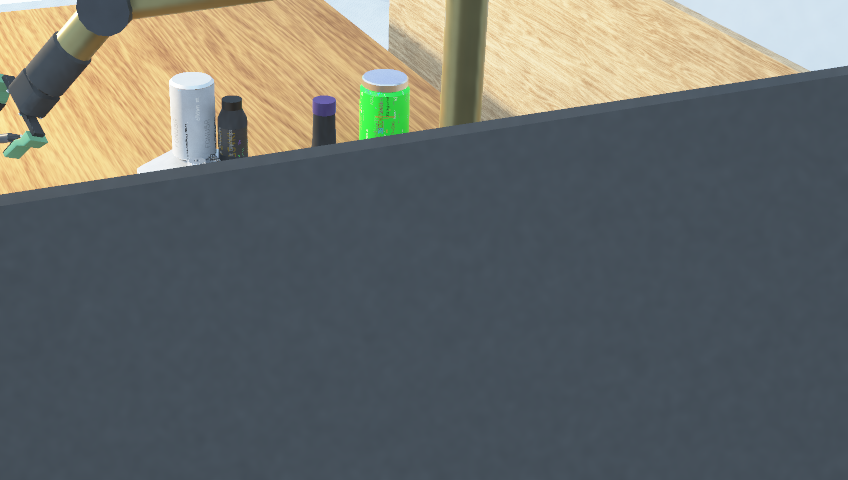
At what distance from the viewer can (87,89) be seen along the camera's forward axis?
8.719 feet

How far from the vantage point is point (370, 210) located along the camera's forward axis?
1188 millimetres

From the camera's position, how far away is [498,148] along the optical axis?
121.7 centimetres

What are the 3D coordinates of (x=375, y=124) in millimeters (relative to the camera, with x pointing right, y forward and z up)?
(-80, 2360, 191)

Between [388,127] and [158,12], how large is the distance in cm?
88.8

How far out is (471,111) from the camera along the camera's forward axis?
59.41 inches

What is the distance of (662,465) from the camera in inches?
58.37

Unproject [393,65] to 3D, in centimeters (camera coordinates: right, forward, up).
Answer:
(-6.0, 282.6, 34.6)

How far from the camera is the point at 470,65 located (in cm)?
148.4

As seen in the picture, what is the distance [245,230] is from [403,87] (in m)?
1.233

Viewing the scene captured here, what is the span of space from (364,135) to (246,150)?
30.1 centimetres

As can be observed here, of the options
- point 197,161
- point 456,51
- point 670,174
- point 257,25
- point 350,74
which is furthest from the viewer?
point 257,25

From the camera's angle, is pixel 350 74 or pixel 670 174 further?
pixel 350 74

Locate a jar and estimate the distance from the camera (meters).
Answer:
[384, 103], 2.341 meters

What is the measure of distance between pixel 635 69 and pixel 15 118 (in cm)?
109.8

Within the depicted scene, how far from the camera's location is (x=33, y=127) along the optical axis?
1.568m

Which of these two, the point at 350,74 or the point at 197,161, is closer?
the point at 197,161

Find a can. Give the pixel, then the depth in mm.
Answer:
(192, 115), 2101 mm

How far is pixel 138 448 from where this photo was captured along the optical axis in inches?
46.88
